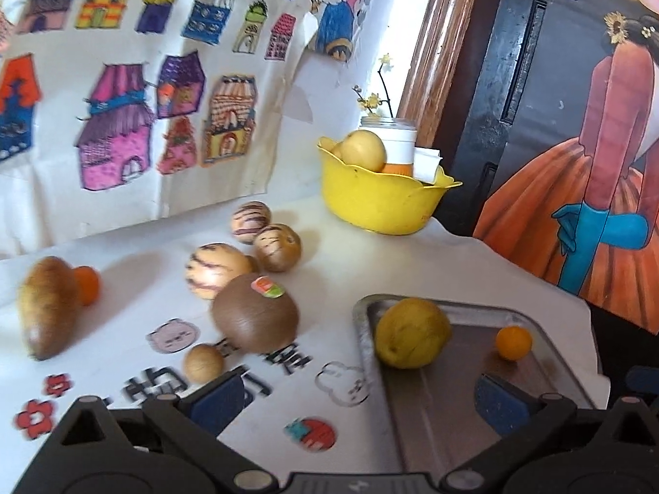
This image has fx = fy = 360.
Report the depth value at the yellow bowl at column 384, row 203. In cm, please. 45
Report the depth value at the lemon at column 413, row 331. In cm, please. 25
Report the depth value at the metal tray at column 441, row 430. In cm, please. 23
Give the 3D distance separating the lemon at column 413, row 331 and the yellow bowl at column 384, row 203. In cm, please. 24
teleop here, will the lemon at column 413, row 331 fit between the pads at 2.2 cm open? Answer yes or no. No.
